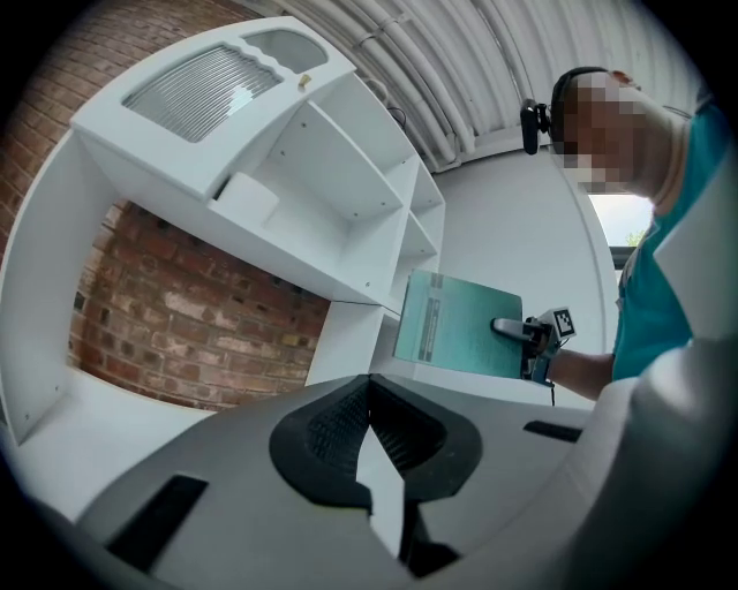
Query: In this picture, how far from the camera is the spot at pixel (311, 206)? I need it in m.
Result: ~0.532m
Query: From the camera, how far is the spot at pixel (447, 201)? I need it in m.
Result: ~1.221m
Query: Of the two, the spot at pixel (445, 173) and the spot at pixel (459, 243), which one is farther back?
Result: the spot at pixel (445, 173)
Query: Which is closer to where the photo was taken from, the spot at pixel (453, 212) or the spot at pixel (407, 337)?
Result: the spot at pixel (407, 337)
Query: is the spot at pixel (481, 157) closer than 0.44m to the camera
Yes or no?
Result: no
